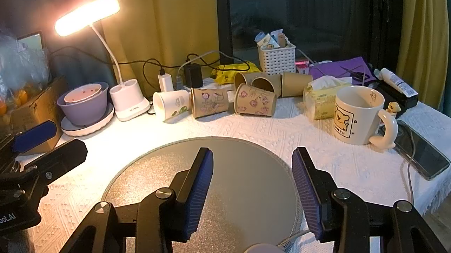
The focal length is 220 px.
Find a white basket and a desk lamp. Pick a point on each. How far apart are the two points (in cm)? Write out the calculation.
White basket: pixel (273, 60), depth ≈ 61.1 cm
Desk lamp: pixel (129, 101), depth ≈ 53.7 cm
Difference in the image plane ≈ 42.2 cm
Depth difference = 61.1 − 53.7 = 7.4 cm
Distance = √(difference in the image plane² + depth difference²) = √(42.2² + 7.4²) = 42.8 cm
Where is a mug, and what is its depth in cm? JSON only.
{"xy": [359, 112], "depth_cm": 33.7}
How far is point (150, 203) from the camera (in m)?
0.07
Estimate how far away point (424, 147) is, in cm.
30.5
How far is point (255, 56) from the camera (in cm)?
77.6
